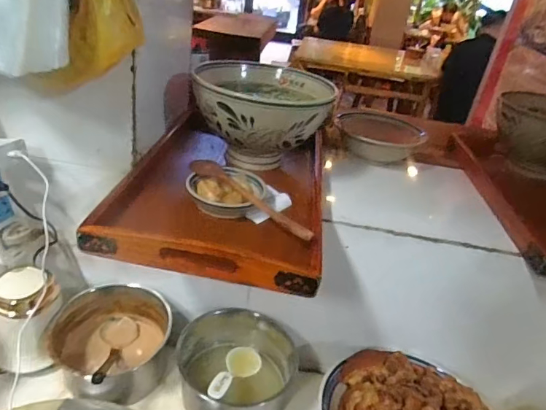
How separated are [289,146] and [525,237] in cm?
35.5

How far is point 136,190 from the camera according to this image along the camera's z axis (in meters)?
0.551

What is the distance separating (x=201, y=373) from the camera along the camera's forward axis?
688 millimetres

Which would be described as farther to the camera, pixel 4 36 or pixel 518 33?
pixel 518 33

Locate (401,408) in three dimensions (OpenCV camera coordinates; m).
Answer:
(0.161, 0.257, 0.552)

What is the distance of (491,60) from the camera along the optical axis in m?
1.793

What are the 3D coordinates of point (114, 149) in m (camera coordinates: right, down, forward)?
(-0.234, -0.082, 0.618)

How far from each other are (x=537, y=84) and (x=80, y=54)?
1361 mm

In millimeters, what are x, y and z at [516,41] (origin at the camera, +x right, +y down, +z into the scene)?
(864, -581, 1580)

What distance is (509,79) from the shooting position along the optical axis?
1.545m

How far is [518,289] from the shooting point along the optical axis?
0.664m

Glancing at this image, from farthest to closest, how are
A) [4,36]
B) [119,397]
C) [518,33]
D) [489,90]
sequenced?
[489,90]
[518,33]
[119,397]
[4,36]

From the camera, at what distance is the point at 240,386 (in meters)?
0.659

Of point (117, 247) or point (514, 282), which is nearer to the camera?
point (117, 247)

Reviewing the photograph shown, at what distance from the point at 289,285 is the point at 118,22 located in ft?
1.117

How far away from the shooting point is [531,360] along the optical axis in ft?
2.176

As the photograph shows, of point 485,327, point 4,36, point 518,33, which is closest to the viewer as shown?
point 4,36

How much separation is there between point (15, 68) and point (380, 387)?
1.880 ft

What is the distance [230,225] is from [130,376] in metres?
0.283

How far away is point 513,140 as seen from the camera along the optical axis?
851mm

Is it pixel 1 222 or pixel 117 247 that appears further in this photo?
pixel 1 222

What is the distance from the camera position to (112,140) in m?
0.613

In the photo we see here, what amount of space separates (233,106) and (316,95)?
0.181 m
